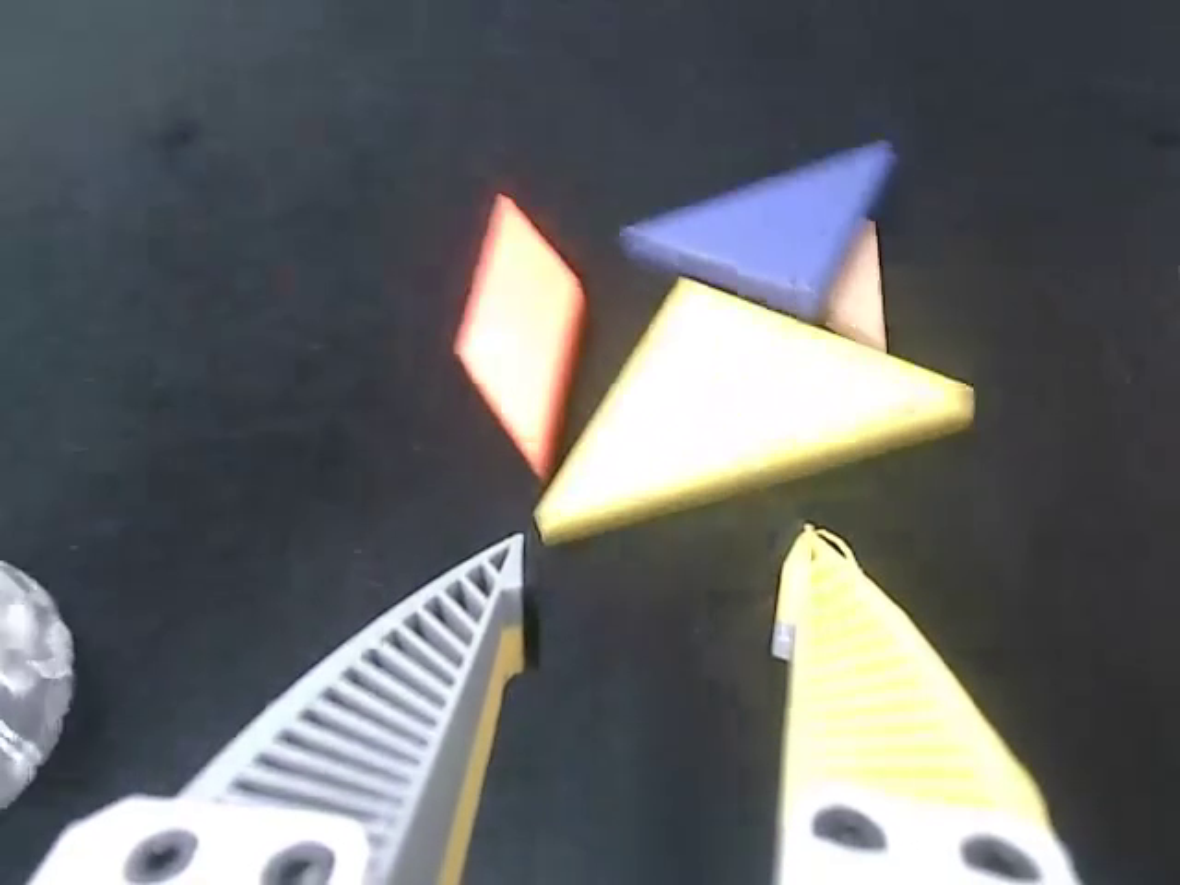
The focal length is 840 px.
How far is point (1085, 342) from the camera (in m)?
0.195
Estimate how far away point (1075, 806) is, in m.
0.154
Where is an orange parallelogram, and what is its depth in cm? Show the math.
Position in the image: (519, 329)
Endpoints: (462, 323), (577, 349)
Size in the image = sqrt((577 - 462)**2 + (349 - 323)**2) = 118 px
Actual size ~ 3.2 cm
Distance = focal length * actual size / size in the image = 840 * 3.2 / 118 = 22.8 cm
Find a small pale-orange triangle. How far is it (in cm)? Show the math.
Position in the image: (858, 288)
Endpoints: (830, 288), (879, 284)
Size in the image = sqrt((879 - 830)**2 + (288 - 284)**2) = 49 px
Actual size ~ 1.2 cm
Distance = focal length * actual size / size in the image = 840 * 1.2 / 49 = 20.6 cm
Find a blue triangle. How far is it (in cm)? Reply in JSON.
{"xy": [764, 225], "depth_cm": 21.7}
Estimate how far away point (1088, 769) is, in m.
0.156
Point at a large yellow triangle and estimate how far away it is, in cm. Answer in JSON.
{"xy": [738, 406], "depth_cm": 19.5}
